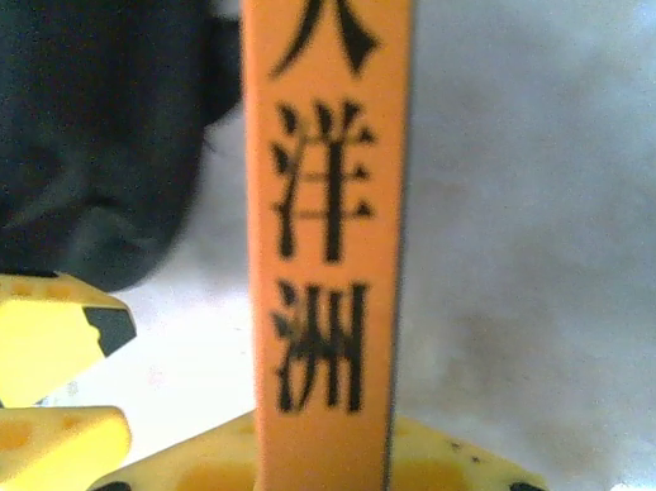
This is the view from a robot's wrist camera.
Input: From this vantage point, how far off is the spot at pixel (238, 480) in cm?
Output: The spot at pixel (238, 480) sits about 7.1cm away.
Input: Which of these two is further from the camera: the spot at pixel (217, 310), the spot at pixel (433, 465)?
Output: The farther one is the spot at pixel (217, 310).
Input: Give me the range from the camera to the spot at pixel (428, 367). In cm, please.
Output: Depth: 18.0cm.
